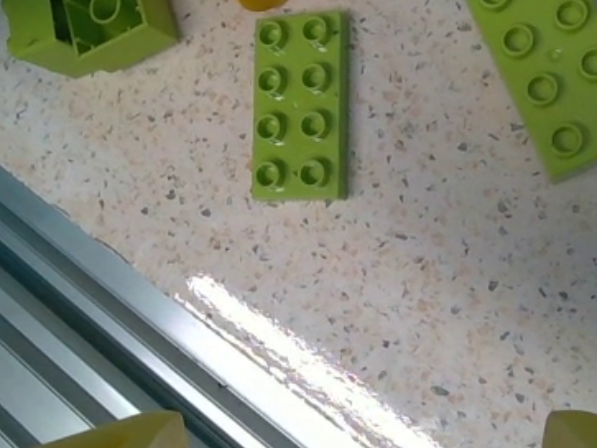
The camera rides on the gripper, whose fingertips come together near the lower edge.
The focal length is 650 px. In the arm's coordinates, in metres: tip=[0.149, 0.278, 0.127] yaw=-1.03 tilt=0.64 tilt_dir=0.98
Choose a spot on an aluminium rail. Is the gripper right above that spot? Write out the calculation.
Aluminium rail: at (23, 297)
Where the gripper would land: (473, 353)
Error right in the image ≈ -0.183 m
Error up in the image ≈ 0.016 m
Image right, in the arm's axes = (cos(yaw), sin(yaw)) = (cos(-1.03), sin(-1.03)) = (0.515, -0.857)
Image up, in the arm's axes = (-sin(yaw), cos(yaw)) = (0.857, 0.515)
Move = error right · image right + error up · image up = -0.183 · (0.515, -0.857) + 0.016 · (0.857, 0.515) = (-0.081, 0.165) m
New position = tip + move = (0.149, 0.278) + (-0.081, 0.165) = (0.068, 0.443) m
Length of the move = √((-0.081)² + 0.165²) = 0.184 m
Lined up (within 0.02 m)? 0.184 ≥ 0.02, so no
